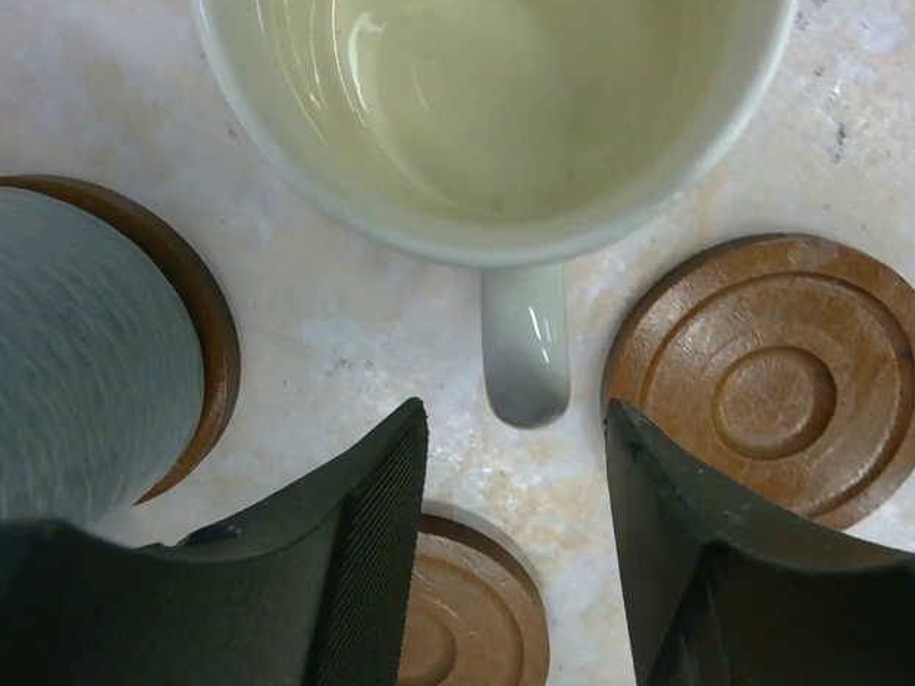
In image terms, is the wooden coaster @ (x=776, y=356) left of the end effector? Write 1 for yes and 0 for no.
0
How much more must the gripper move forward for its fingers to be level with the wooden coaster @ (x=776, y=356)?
0.043 m.
